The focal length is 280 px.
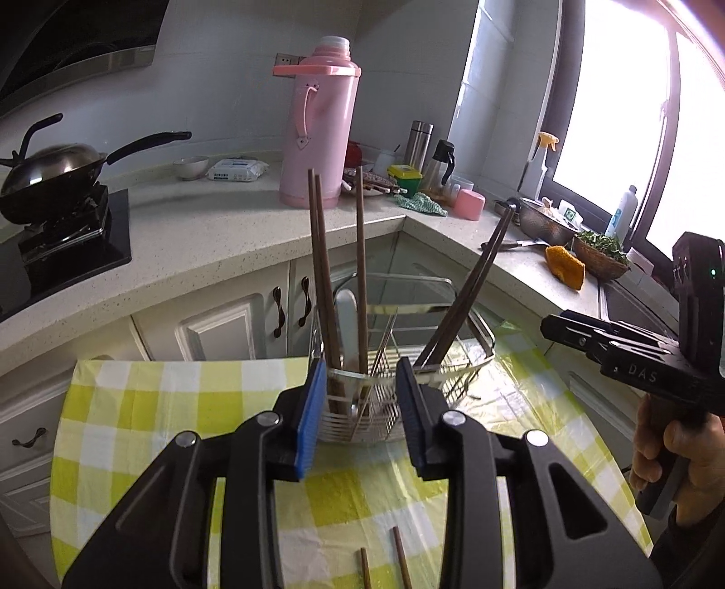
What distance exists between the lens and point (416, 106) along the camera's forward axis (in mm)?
720

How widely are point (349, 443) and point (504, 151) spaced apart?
110.2 cm

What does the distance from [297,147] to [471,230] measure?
1.470 feet

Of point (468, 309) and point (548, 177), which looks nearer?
point (468, 309)

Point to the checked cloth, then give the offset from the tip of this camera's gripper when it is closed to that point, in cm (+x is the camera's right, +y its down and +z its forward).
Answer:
[136,407], offset (-27.5, 9.9, 11.0)

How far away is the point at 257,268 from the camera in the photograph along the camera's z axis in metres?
0.410

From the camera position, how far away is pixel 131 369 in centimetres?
27.7

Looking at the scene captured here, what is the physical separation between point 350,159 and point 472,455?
98.3 centimetres

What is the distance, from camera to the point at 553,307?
0.434 metres

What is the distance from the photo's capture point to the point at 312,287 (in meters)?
0.580

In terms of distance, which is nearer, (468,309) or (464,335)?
(468,309)

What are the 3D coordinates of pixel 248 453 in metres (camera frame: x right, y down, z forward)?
(-0.030, 0.041, 0.061)

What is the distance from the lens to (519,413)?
0.348 m

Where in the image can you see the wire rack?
(443,372)

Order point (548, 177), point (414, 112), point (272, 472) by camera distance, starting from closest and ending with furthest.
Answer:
point (272, 472) < point (414, 112) < point (548, 177)

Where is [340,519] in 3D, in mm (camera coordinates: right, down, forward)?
(-20, 217, 211)

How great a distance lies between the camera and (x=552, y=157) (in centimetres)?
83.2

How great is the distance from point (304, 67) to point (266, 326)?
49.2cm

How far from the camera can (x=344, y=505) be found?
0.734ft
